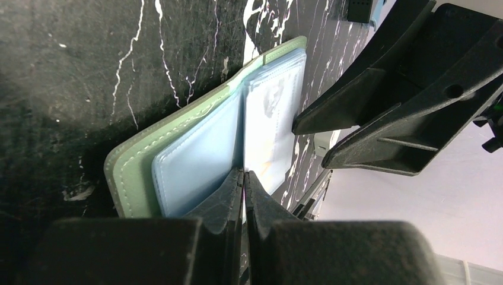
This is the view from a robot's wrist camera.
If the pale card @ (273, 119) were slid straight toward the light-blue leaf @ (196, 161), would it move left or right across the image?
left
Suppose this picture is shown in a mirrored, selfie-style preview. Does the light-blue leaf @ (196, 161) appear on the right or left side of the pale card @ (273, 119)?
right
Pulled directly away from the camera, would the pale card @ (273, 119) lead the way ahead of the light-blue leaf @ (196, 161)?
yes
